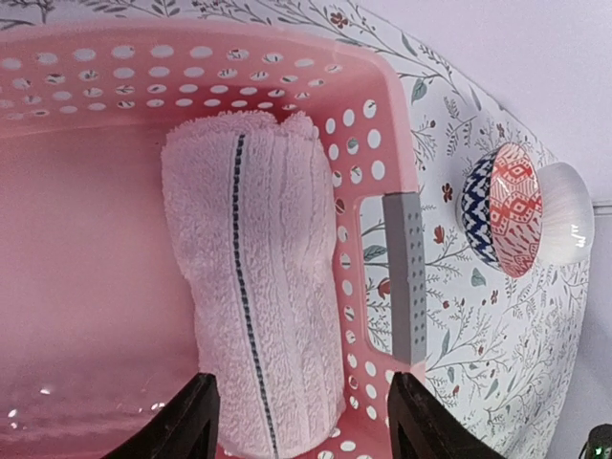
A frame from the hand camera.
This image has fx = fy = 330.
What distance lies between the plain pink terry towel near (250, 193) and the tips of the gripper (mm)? I'd put it at 74 mm.
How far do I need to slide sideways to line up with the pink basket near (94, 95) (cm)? Around 9.3 cm left.
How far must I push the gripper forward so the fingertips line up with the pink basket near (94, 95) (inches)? It's 2.7 in.
